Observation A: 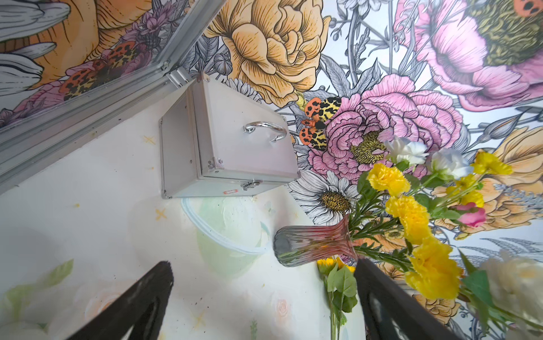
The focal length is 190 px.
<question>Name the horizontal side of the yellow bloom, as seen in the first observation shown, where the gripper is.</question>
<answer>left</answer>
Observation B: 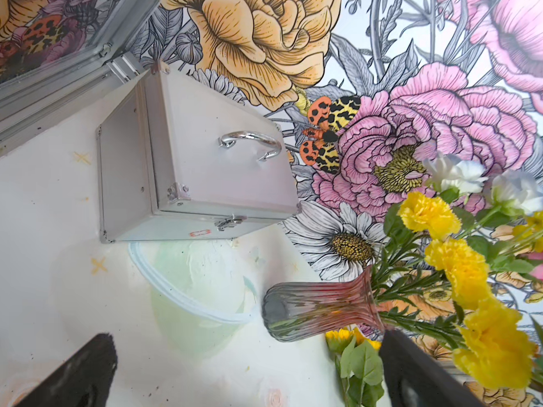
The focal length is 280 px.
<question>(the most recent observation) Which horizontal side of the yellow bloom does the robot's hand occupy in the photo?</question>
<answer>left</answer>
